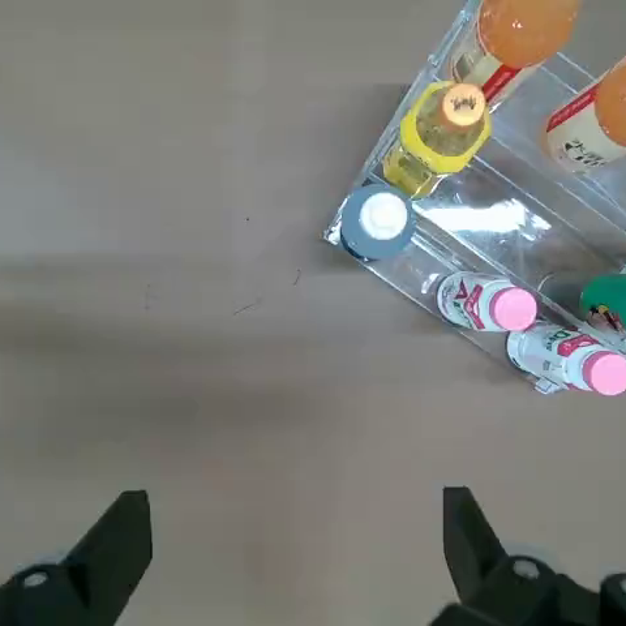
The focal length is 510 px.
**Question:** For my lab report, what is the width of the tan cap?
**Answer:** approximately 29 millimetres

**Question:** Looking at this photo, what's the depth of the tan cap?
**Answer:** approximately 331 millimetres

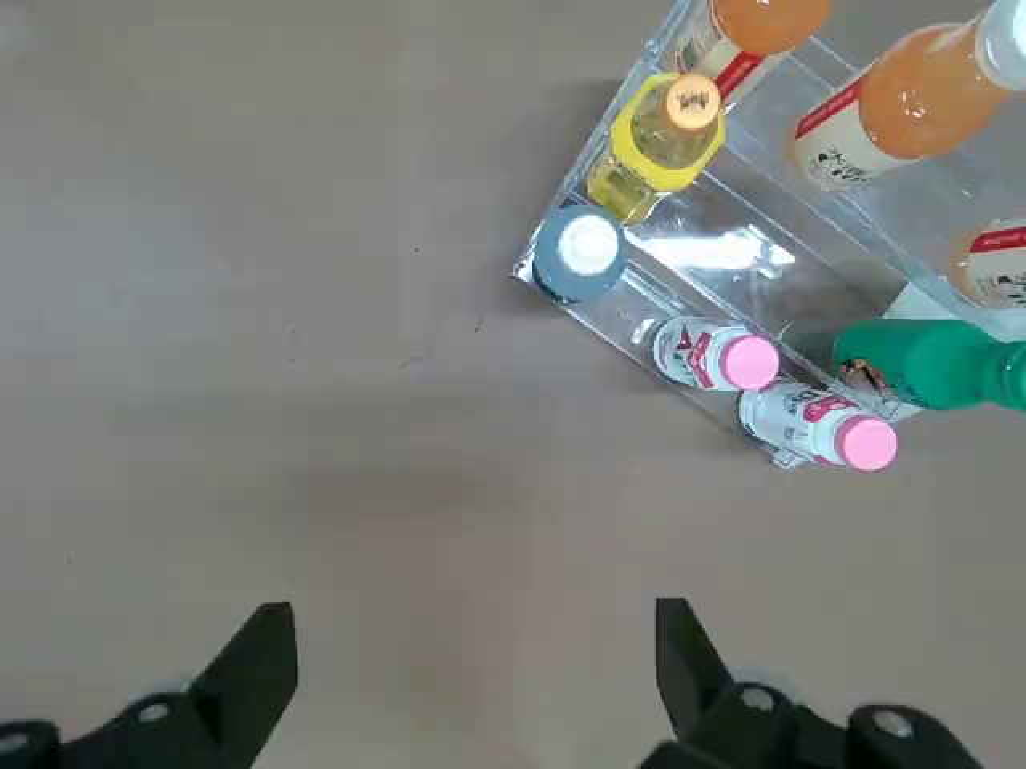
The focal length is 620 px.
**Question:** For my lab report, what is the width of the cap located at x=863, y=441?
**Answer:** approximately 43 millimetres

**Question:** Looking at this photo, what's the depth of the cap located at x=863, y=441?
**Answer:** approximately 453 millimetres

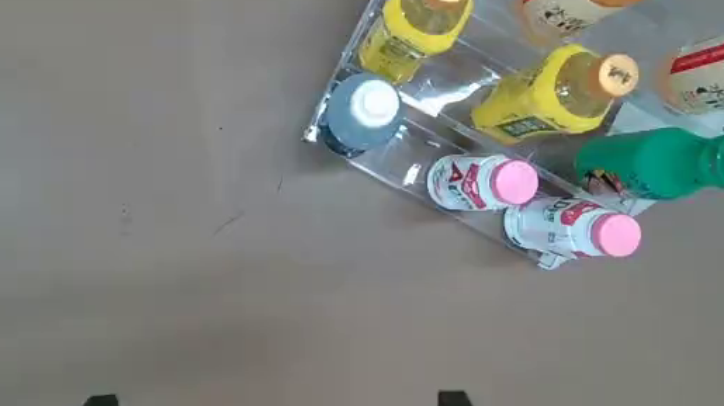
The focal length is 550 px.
**Question:** Looking at this photo, what's the depth of the green bottle?
**Answer:** approximately 464 millimetres

